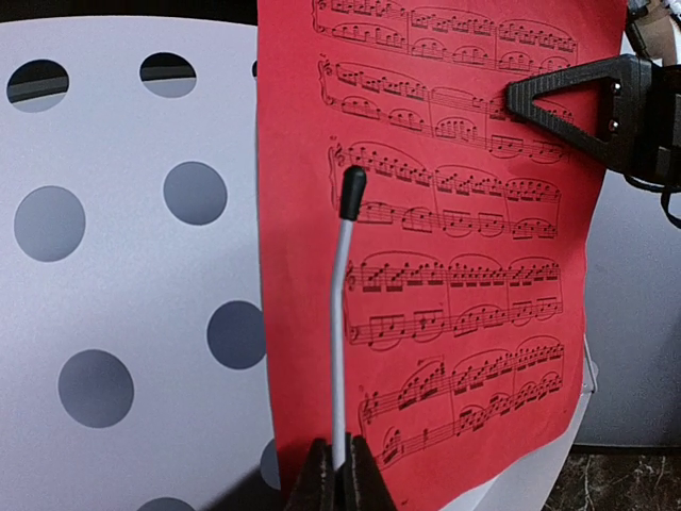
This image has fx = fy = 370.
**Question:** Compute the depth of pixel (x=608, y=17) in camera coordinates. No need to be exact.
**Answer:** 6 inches.

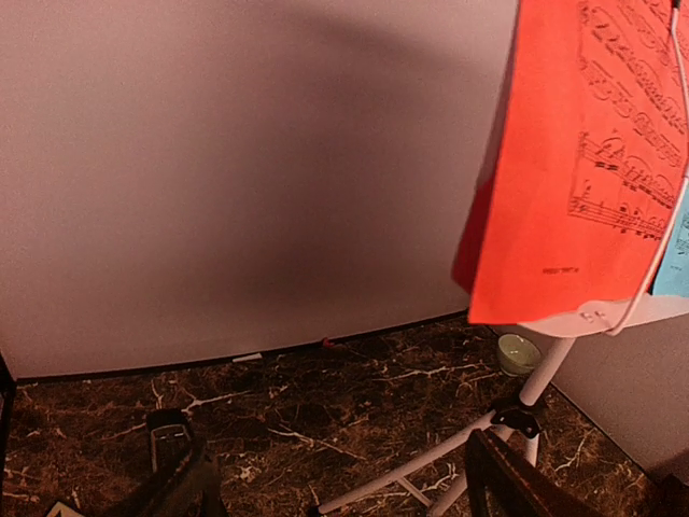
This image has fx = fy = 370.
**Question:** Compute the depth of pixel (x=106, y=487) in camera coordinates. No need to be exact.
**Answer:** 15 inches.

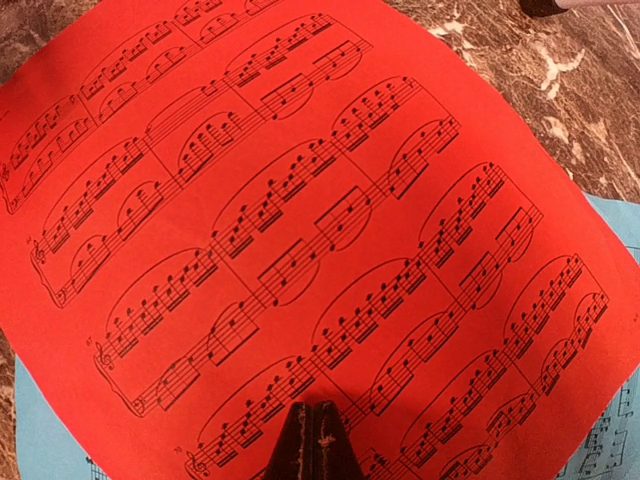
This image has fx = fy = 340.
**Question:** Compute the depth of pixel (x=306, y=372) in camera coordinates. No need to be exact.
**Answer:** 4 inches.

